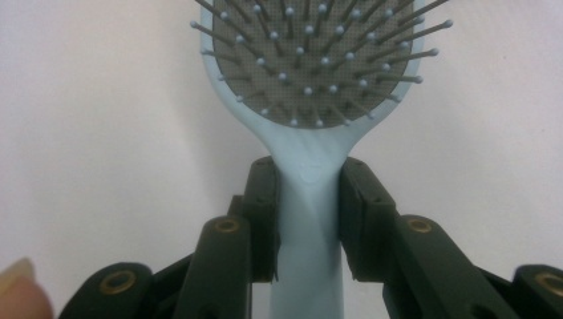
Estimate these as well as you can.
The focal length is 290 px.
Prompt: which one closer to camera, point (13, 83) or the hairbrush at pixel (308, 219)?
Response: The hairbrush at pixel (308, 219), by the look of it.

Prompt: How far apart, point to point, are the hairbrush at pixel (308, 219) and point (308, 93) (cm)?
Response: Roughly 3.9 centimetres.

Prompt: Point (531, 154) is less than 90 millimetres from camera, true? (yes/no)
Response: No

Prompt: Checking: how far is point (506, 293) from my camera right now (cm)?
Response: Depth: 6.0 centimetres.

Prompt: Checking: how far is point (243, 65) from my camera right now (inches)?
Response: Close to 3.4 inches.

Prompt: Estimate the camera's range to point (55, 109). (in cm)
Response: 18.0 centimetres from the camera.

